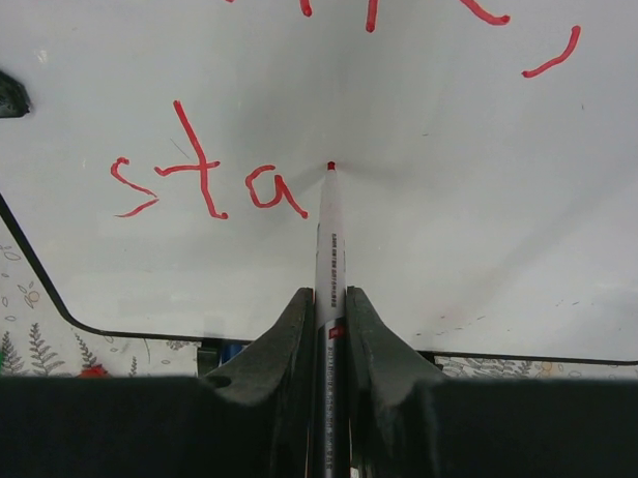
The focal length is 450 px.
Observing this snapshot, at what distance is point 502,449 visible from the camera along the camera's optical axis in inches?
1.15

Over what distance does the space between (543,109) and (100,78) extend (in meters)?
0.163

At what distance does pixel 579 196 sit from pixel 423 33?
11.0cm

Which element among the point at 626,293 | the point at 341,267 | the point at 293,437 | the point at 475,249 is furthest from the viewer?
the point at 626,293

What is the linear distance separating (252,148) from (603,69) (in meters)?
0.132

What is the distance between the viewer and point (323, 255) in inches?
5.91

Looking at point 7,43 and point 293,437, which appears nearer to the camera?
point 293,437

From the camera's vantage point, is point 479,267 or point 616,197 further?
point 479,267

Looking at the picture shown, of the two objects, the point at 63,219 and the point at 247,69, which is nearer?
the point at 247,69

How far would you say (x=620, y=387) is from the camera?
3.2cm

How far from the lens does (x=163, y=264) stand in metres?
0.243

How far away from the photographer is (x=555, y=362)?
12.75 inches

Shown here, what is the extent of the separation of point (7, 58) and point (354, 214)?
145 millimetres

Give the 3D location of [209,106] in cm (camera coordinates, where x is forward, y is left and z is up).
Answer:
(16.9, 4.1, 5.0)

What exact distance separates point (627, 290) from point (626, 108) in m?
0.136

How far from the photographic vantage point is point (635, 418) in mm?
30

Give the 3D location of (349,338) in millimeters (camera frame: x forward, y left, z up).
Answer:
(106, -7, -24)

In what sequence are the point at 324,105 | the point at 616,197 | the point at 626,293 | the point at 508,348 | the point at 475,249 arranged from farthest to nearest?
1. the point at 508,348
2. the point at 626,293
3. the point at 475,249
4. the point at 616,197
5. the point at 324,105

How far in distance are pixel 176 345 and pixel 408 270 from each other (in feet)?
0.592

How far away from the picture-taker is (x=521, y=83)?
6.21 inches

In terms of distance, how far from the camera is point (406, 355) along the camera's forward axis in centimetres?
8.9

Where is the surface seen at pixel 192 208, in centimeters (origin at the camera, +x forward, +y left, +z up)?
(21.1, 5.9, 1.4)

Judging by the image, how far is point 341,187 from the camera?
0.198m
